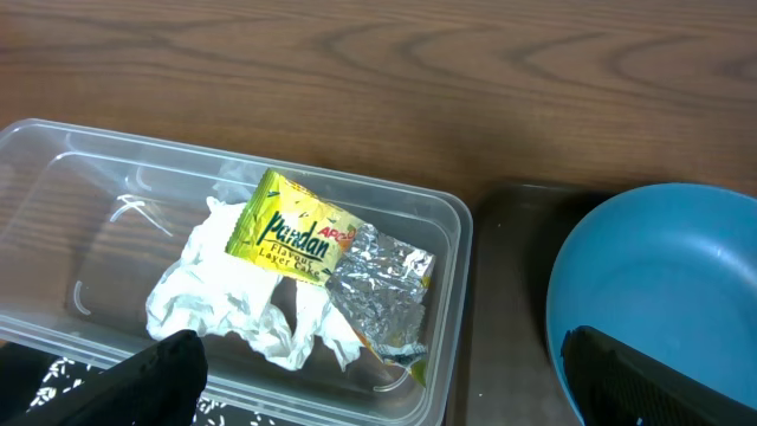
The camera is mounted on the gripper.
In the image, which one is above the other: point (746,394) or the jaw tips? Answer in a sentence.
The jaw tips appear above point (746,394) in the image.
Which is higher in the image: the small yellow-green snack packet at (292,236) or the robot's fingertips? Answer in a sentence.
In the image, the small yellow-green snack packet at (292,236) appears higher than the robot's fingertips.
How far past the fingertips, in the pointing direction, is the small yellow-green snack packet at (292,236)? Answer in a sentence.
Looking down the gripper's axis, the fingertips are behind the small yellow-green snack packet at (292,236) by 139 millimeters.
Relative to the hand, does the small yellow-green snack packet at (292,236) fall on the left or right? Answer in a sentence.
Relative to the gripper, the small yellow-green snack packet at (292,236) is on the left.
